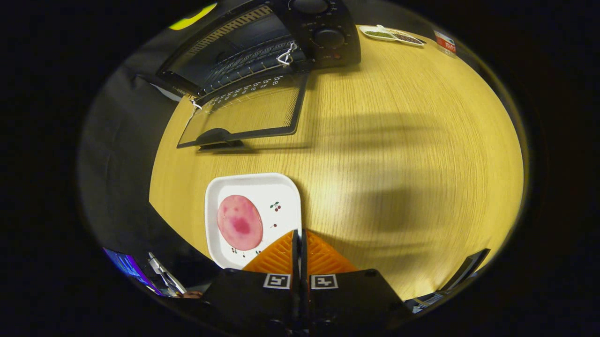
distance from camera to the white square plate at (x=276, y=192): 17 cm
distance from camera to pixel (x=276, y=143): 19 cm
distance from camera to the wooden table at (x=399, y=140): 13 cm
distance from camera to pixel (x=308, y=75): 15 cm
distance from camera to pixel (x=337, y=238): 14 cm
